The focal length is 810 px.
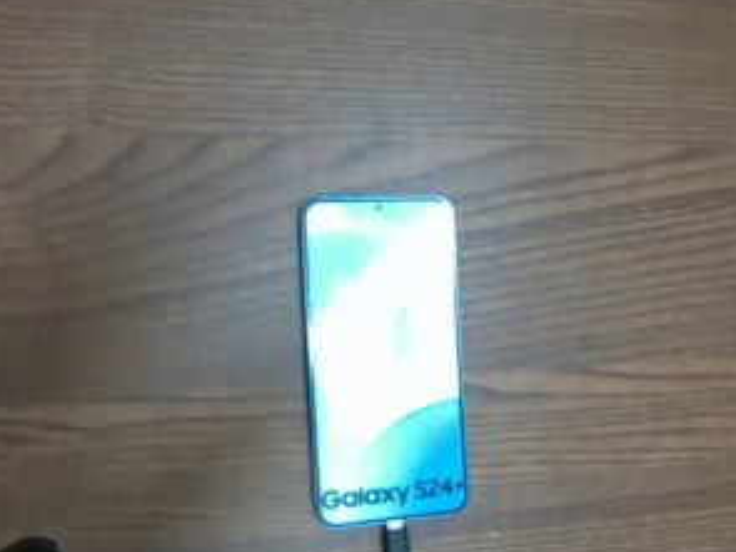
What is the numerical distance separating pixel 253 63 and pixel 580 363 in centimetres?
22.6

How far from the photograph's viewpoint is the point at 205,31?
1.328 feet

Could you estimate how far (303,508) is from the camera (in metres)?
0.396

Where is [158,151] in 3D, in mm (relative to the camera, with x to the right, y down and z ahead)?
(-97, -58, 397)

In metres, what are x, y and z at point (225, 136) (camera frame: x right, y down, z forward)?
(-0.067, -0.067, 0.403)

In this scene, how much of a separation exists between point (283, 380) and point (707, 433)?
0.237m

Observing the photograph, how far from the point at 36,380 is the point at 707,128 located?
1.221 feet

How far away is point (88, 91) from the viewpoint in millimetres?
394

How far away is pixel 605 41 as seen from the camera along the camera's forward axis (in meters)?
0.441

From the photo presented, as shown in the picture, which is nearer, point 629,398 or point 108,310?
point 108,310

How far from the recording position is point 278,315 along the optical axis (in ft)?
1.315

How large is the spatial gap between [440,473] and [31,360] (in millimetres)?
195

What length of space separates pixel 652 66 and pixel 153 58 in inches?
10.41

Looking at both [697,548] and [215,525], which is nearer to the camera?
[215,525]

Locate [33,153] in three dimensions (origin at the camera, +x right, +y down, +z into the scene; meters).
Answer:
(-0.149, -0.055, 0.388)

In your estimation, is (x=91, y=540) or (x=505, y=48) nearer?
(x=91, y=540)

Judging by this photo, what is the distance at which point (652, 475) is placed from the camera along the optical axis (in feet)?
1.404

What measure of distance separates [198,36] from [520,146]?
0.169 m

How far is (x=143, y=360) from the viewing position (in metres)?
0.389

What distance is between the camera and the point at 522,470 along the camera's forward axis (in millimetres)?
416

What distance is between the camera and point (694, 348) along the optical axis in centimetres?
43.7
